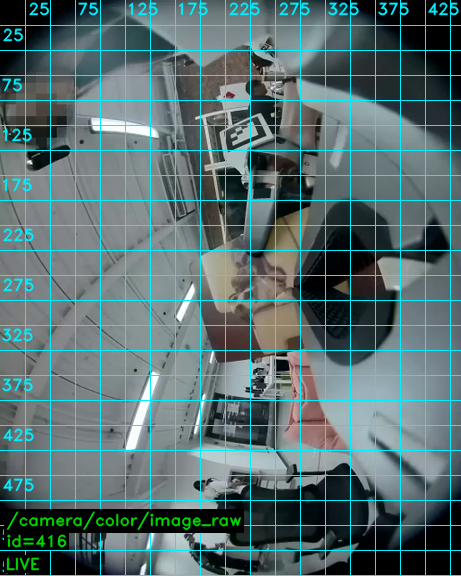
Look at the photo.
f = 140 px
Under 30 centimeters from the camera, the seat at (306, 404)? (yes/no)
no

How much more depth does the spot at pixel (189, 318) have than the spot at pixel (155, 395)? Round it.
127 centimeters

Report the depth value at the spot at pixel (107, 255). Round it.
132 centimeters

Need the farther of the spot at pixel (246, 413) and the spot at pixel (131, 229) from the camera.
the spot at pixel (246, 413)

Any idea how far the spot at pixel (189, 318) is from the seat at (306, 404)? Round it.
295 centimeters

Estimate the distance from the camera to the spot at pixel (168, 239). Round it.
252 centimeters

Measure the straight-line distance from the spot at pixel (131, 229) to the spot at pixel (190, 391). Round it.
409 centimeters

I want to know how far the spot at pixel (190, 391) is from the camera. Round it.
322 centimeters

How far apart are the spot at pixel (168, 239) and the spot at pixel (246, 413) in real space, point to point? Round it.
537 centimeters

